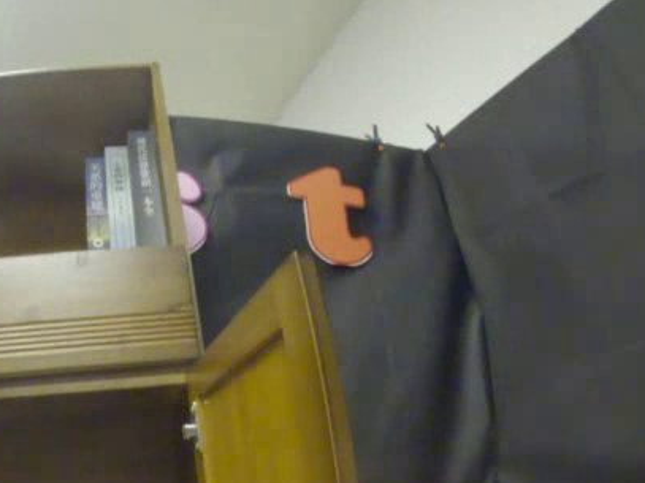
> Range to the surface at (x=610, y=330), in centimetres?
87.4 cm
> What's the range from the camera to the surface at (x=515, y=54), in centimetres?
136.4 cm
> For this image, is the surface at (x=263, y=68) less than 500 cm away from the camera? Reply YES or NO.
YES
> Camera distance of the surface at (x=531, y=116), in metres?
1.189 m
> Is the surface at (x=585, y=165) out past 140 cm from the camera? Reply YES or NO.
NO
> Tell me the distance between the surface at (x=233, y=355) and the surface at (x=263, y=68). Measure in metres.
2.612 m
